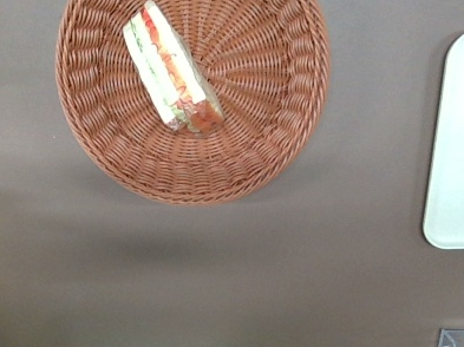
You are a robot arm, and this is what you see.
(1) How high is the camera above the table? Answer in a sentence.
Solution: The camera is 568 mm above the table.
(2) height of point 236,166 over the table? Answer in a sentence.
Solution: Measured up from the table, point 236,166 is at 28 mm.
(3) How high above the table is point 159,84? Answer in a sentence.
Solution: Point 159,84 is 107 mm above the table.
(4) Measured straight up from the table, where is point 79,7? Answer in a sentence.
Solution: Measured up from the table, point 79,7 is at 55 mm.
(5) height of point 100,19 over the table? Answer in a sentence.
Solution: Relative to the table, the height of point 100,19 is 24 mm.
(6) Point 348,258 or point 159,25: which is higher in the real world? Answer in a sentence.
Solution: The one that's higher is point 159,25.
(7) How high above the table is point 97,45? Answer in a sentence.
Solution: Point 97,45 is 17 mm above the table.
